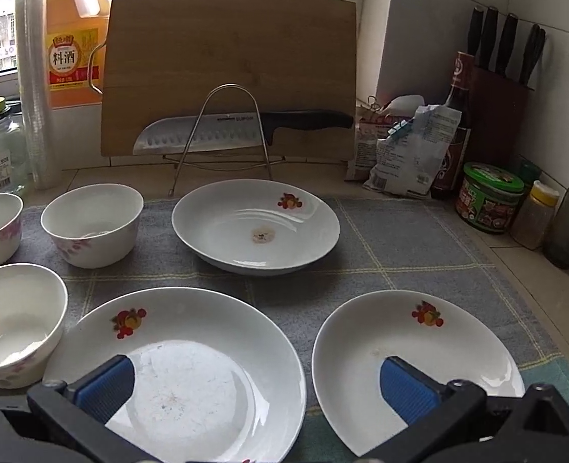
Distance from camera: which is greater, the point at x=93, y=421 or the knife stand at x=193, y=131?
The knife stand at x=193, y=131
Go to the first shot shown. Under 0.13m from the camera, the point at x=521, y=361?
No
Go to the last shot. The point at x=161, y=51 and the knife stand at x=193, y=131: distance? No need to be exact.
0.13m
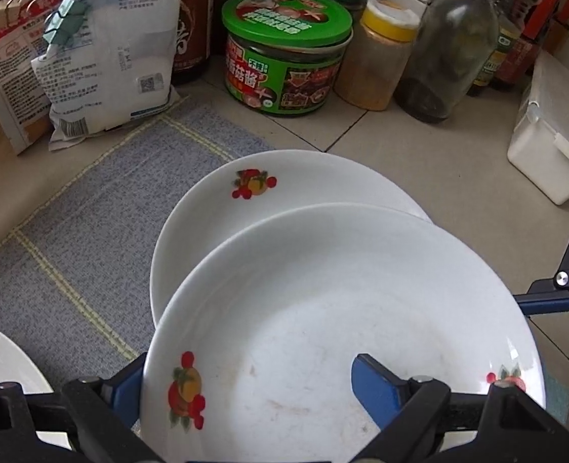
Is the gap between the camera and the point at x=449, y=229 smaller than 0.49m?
Yes
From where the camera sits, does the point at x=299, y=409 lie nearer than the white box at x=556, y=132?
Yes
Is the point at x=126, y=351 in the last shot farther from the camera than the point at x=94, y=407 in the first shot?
Yes
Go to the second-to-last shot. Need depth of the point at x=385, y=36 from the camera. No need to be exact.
0.55m
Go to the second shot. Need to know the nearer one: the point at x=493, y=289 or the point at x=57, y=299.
The point at x=493, y=289
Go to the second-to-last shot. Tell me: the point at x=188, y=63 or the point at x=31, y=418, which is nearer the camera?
The point at x=31, y=418
